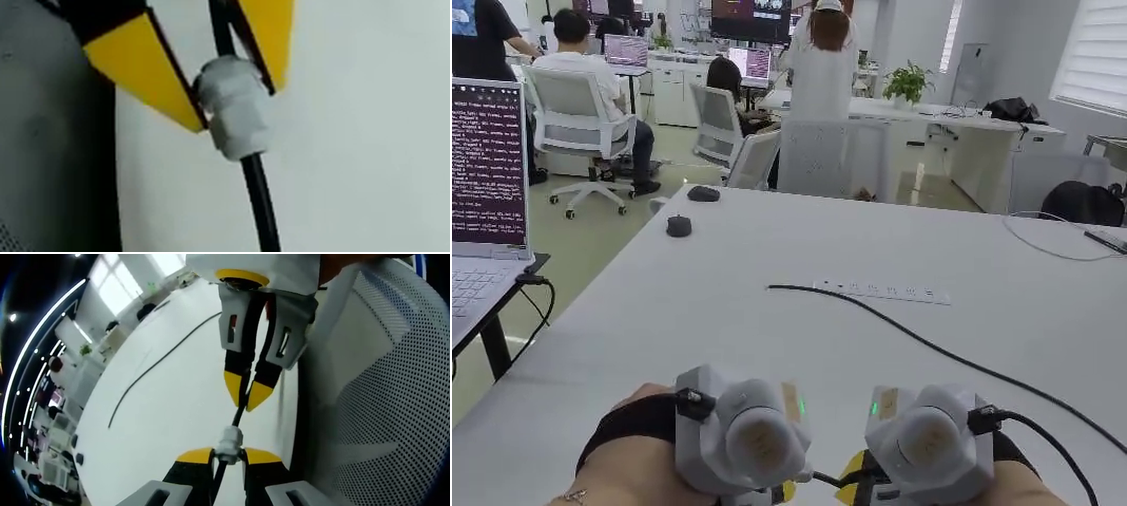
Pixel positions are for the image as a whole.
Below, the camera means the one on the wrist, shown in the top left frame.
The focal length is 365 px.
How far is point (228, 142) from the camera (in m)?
0.107
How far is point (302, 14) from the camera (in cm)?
33.5
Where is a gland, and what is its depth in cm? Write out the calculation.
Pixel: (242, 128)
Edge pixels: (218, 57), (254, 155)
Size in the image = √((254 − 218)² + (155 − 57)²) = 104 px
Real size ≈ 3.2 cm
Depth = focal length × real size ÷ size in the image = 365 × 3.2 ÷ 104 = 11.2 cm
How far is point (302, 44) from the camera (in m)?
0.311
